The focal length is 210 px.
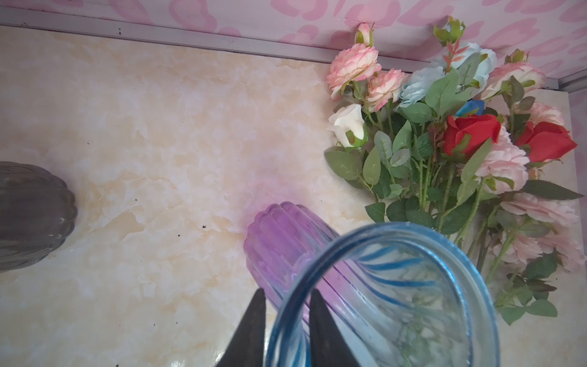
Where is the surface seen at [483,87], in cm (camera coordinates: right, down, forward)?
(27.9, -12.7, 28.9)

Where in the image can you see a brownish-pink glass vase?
(31, 216)

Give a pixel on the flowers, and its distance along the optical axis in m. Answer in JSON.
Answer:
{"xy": [448, 143], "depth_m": 0.262}

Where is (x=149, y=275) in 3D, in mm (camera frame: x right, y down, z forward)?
(-167, 106, 253)

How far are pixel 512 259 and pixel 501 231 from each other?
0.141 feet

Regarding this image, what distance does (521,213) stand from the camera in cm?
29.7

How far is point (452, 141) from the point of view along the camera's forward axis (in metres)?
0.26

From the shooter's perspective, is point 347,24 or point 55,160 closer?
point 55,160

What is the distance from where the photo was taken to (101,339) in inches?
9.39

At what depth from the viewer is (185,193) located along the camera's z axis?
0.27m

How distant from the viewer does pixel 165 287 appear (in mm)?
256

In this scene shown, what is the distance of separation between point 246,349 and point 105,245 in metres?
0.27

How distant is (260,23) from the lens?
29.2 centimetres

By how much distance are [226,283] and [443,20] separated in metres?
0.47

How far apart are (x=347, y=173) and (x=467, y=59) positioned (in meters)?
0.21

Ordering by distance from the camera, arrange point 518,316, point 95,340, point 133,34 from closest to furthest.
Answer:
point 95,340, point 133,34, point 518,316

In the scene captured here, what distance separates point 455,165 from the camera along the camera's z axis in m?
0.27

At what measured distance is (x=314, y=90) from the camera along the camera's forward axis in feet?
1.04

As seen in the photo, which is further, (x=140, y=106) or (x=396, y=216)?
(x=396, y=216)
